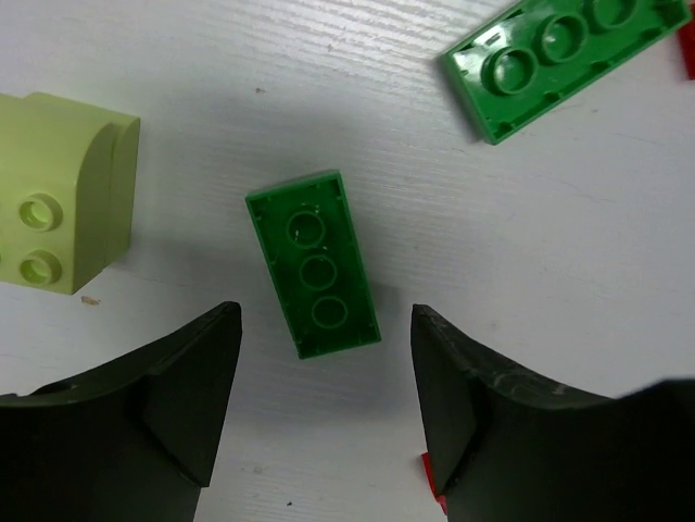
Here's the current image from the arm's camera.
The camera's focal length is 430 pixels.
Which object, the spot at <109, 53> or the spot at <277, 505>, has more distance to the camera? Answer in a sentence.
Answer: Depth comparison of the spot at <109, 53> and the spot at <277, 505>: the farther is the spot at <277, 505>.
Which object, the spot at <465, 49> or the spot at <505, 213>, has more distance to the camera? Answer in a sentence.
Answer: Depth comparison of the spot at <465, 49> and the spot at <505, 213>: the farther is the spot at <505, 213>.
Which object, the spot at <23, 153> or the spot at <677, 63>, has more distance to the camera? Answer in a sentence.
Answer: Depth comparison of the spot at <23, 153> and the spot at <677, 63>: the farther is the spot at <677, 63>.
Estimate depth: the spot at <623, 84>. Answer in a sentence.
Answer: The estimated depth of the spot at <623, 84> from the camera is 13.9 centimeters.
